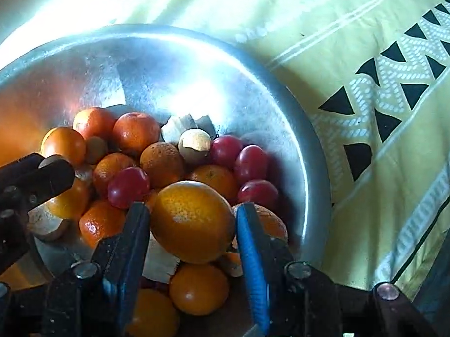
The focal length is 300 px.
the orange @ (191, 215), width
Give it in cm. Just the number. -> 3.3
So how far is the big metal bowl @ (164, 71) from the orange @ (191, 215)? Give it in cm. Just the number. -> 17.4
